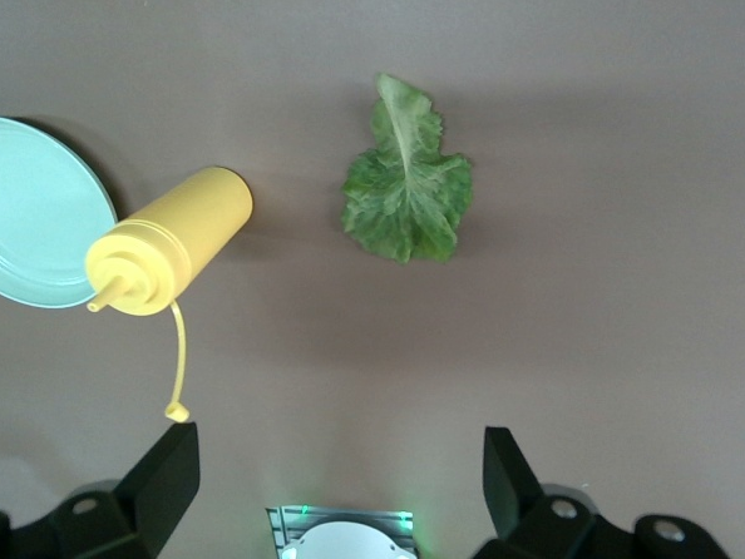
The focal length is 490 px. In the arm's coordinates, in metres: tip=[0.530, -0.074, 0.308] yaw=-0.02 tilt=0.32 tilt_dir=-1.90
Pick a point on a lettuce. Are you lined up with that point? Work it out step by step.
Lettuce: at (408, 191)
Going straight down, the gripper lands at: (395, 193)
Offset right in the picture ≈ 0.012 m
Offset up in the picture ≈ 0.001 m
Picture right, in the arm's axes = (cos(yaw), sin(yaw)) = (cos(-0.02), sin(-0.02)) = (1.000, -0.020)
Picture up, in the arm's axes = (-sin(yaw), cos(yaw)) = (0.020, 1.000)
Move = offset right * picture right + offset up * picture up = 0.012 * (1.000, -0.020) + 0.001 * (0.020, 1.000) = (0.012, 0.001) m
New position = tip + move = (0.530, -0.074) + (0.012, 0.001) = (0.542, -0.073) m
Distance to move = sqrt(0.012^2 + 0.001^2) = 0.012 m
Lined up (within 0.02 m)? 0.012 < 0.02, so yes
